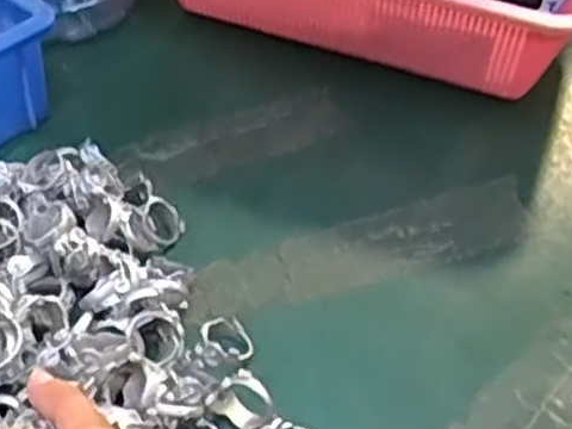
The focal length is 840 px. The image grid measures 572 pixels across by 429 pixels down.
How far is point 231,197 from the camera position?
1.496ft

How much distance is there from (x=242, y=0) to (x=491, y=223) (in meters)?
0.212

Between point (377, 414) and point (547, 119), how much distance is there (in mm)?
251

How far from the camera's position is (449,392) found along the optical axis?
0.380 m

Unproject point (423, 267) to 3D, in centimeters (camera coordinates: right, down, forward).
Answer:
(7.0, 2.7, 43.1)

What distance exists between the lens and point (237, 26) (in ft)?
1.819

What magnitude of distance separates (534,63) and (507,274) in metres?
0.137

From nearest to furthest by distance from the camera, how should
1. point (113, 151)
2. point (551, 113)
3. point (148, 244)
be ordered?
1. point (148, 244)
2. point (113, 151)
3. point (551, 113)

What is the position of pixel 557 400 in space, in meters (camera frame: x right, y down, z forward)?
(0.120, 0.082, 0.380)

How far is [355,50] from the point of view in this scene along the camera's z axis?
52.9 centimetres

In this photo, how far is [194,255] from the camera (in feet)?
1.401

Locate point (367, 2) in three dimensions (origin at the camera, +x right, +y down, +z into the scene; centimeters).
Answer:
(4.8, -12.4, 49.2)

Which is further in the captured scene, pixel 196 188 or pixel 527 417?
pixel 196 188

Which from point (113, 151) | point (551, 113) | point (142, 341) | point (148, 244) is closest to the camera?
point (142, 341)

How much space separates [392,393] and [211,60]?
0.260 meters

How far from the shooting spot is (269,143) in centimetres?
48.6

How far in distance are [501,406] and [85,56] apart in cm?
33.2

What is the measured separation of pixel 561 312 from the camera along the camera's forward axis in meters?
0.420

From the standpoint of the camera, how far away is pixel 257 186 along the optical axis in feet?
1.519

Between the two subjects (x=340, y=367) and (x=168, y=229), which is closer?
(x=340, y=367)

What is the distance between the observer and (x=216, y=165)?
18.58 inches

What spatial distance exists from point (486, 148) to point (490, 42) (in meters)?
0.065

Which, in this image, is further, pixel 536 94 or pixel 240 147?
pixel 536 94
